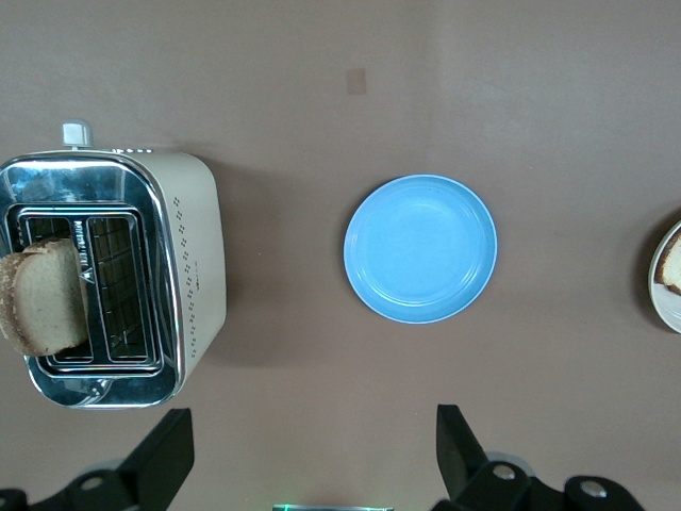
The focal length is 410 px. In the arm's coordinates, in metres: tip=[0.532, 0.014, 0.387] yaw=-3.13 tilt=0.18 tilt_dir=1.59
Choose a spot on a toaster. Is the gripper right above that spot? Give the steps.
Toaster: at (138, 212)
Where the gripper would land: (335, 226)
Offset right in the picture ~ -0.166 m
Offset up in the picture ~ 0.051 m
Picture right, in the arm's axes = (cos(yaw), sin(yaw)) = (cos(-3.13), sin(-3.13)) = (-1.000, -0.012)
Picture up, in the arm's axes = (-sin(yaw), cos(yaw)) = (0.012, -1.000)
Move = offset right * picture right + offset up * picture up = -0.166 * (-1.000, -0.012) + 0.051 * (0.012, -1.000) = (0.167, -0.049) m
New position = tip + move = (0.532, 0.014) + (0.167, -0.049) = (0.699, -0.035) m
Length of the move = sqrt(0.167**2 + (-0.049)**2) = 0.174 m
Lined up (within 0.02 m)? 0.174 >= 0.02, so no
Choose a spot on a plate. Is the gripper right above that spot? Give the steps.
Plate: at (419, 250)
Where the gripper would land: (335, 226)
Offset right in the picture ~ 0.112 m
Offset up in the picture ~ -0.033 m
Picture right, in the arm's axes = (cos(yaw), sin(yaw)) = (cos(-3.13), sin(-3.13)) = (-1.000, -0.012)
Picture up, in the arm's axes = (-sin(yaw), cos(yaw)) = (0.012, -1.000)
Move = offset right * picture right + offset up * picture up = 0.112 * (-1.000, -0.012) + (-0.033) * (0.012, -1.000) = (-0.112, 0.032) m
New position = tip + move = (0.532, 0.014) + (-0.112, 0.032) = (0.420, 0.046) m
Length of the move = sqrt((-0.112)**2 + 0.032**2) = 0.116 m
Lined up (within 0.02 m)? 0.116 >= 0.02, so no
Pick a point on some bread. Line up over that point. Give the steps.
Bread: at (44, 322)
Where the gripper would land: (335, 226)
Offset right in the picture ~ -0.250 m
Offset up in the picture ~ -0.039 m
Picture right, in the arm's axes = (cos(yaw), sin(yaw)) = (cos(-3.13), sin(-3.13)) = (-1.000, -0.012)
Picture up, in the arm's axes = (-sin(yaw), cos(yaw)) = (0.012, -1.000)
Move = offset right * picture right + offset up * picture up = -0.250 * (-1.000, -0.012) + (-0.039) * (0.012, -1.000) = (0.250, 0.042) m
New position = tip + move = (0.532, 0.014) + (0.250, 0.042) = (0.782, 0.056) m
Length of the move = sqrt(0.250**2 + 0.042**2) = 0.254 m
Lined up already (within 0.02 m)? 0.254 >= 0.02, so no
